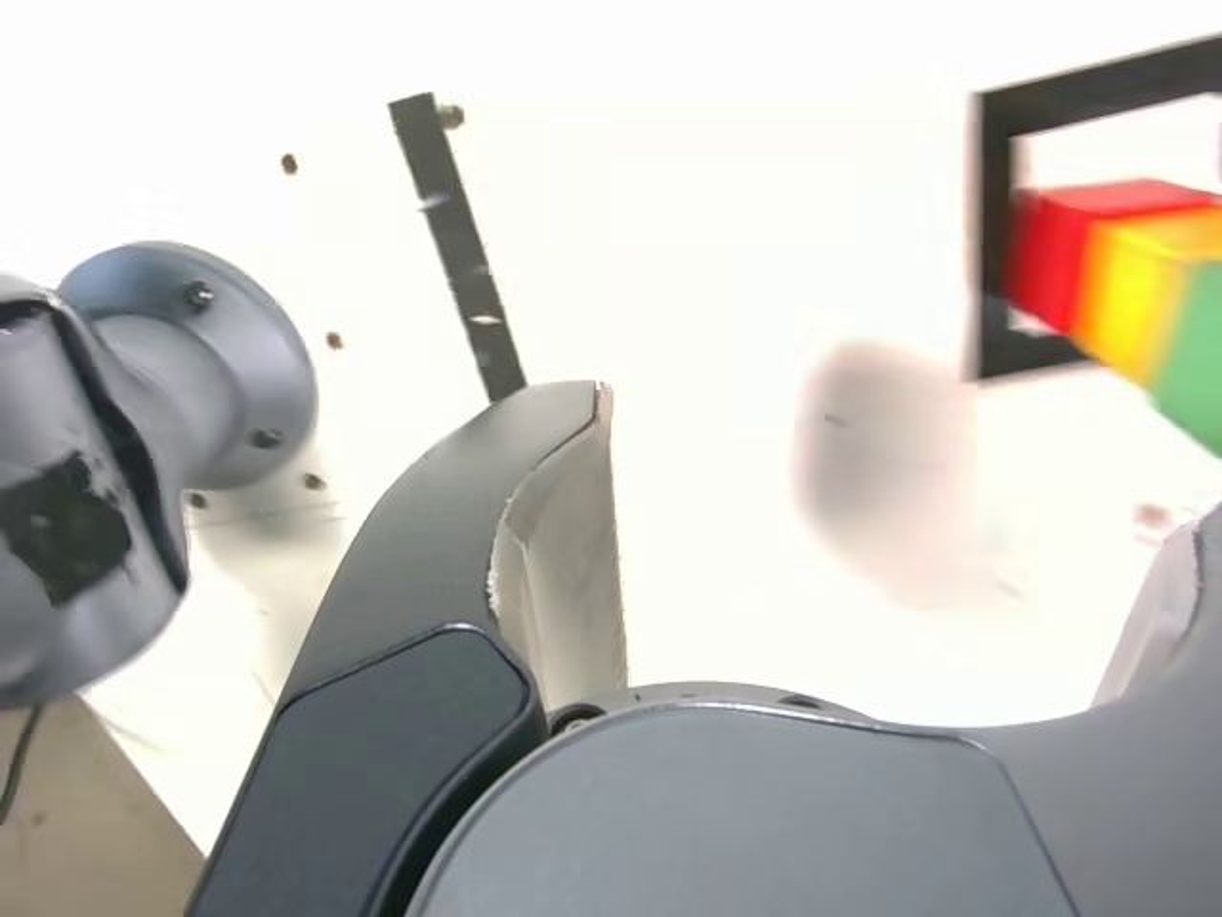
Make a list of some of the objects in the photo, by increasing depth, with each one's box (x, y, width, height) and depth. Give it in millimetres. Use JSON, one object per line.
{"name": "green block", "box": [1151, 262, 71, 195], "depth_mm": 193}
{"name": "yellow block", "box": [1071, 206, 151, 182], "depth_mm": 208}
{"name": "red block", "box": [1006, 180, 210, 154], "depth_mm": 241}
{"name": "black strip", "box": [974, 36, 248, 344], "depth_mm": 244}
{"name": "black strip", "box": [390, 94, 137, 307], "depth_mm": 257}

